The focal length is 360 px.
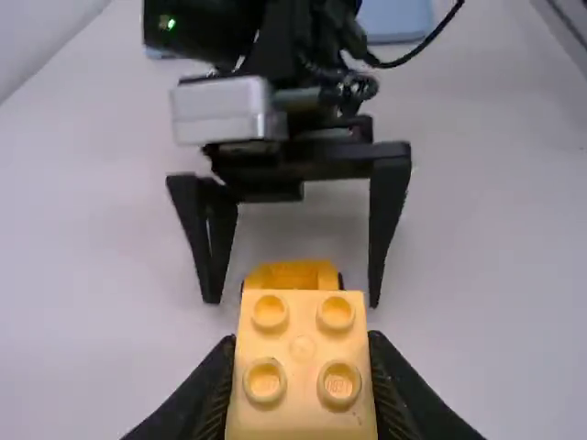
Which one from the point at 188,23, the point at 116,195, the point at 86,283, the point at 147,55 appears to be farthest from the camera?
the point at 147,55

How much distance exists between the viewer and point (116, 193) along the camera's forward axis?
315 mm

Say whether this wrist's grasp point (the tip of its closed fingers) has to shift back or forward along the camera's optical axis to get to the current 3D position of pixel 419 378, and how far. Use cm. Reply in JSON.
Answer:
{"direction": "back", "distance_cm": 2.6}

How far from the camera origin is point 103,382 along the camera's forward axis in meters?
0.212

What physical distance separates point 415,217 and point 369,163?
97 millimetres

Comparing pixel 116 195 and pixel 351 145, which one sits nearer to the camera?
pixel 351 145

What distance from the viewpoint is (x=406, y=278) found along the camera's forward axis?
0.765ft

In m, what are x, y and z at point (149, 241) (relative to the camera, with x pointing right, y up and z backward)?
(-0.118, -0.014, -0.277)

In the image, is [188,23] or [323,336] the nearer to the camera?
[323,336]

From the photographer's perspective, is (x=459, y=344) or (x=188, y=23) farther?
(x=459, y=344)

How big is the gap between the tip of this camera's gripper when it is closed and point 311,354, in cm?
1.0

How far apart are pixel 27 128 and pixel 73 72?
4.74 inches

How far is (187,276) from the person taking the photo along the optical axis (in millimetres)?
253

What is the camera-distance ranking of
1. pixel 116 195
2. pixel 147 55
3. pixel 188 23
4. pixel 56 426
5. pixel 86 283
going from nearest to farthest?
1. pixel 188 23
2. pixel 56 426
3. pixel 86 283
4. pixel 116 195
5. pixel 147 55

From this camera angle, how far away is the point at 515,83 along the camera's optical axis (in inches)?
13.90

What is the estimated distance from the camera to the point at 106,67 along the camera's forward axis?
18.70 inches

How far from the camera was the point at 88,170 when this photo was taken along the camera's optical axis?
341 mm

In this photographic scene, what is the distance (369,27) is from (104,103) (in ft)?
1.074

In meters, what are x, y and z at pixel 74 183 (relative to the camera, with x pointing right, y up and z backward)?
(-0.211, 0.037, -0.331)

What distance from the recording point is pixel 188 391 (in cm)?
6.4

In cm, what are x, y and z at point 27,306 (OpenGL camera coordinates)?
(-19.5, -5.9, -25.2)

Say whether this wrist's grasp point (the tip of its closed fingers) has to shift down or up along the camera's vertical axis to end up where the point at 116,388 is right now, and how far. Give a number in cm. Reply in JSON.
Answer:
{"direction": "down", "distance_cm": 6.3}

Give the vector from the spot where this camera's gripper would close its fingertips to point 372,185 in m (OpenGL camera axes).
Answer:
(0.035, 0.053, -0.085)

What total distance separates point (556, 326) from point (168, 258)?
0.254 metres

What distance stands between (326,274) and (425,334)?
69 millimetres

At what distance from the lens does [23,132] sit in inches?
15.69
